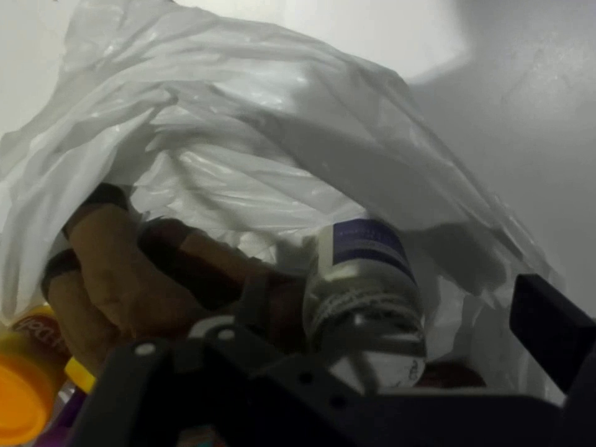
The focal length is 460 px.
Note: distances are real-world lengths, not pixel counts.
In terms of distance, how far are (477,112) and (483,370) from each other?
13.3cm

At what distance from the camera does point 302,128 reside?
164 millimetres

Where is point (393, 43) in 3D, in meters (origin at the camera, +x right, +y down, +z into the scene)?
(0.041, -0.076, 0.193)

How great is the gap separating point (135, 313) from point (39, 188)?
6.8 cm

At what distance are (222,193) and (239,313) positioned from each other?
99 millimetres

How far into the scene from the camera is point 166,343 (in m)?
0.113

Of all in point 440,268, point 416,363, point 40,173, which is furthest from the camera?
point 440,268

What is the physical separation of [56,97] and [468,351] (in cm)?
22.3

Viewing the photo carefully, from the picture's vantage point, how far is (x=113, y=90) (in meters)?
0.169

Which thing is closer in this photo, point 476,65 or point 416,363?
point 416,363

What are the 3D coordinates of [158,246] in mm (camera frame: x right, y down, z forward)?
(-66, 11, 215)

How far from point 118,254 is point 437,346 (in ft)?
0.534

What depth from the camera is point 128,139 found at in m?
0.181

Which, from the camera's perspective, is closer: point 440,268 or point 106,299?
point 106,299

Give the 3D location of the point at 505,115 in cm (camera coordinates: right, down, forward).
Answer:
(9.2, -4.8, 20.1)

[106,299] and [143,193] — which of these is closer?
[106,299]

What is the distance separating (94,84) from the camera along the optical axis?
0.560 feet

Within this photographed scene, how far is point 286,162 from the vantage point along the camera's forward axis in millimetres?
202

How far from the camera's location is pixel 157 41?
164mm

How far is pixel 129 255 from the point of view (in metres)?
0.189

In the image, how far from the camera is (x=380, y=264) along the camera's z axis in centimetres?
17.6

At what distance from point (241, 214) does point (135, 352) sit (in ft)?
0.391

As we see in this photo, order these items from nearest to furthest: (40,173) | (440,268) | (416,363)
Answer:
(416,363) < (40,173) < (440,268)
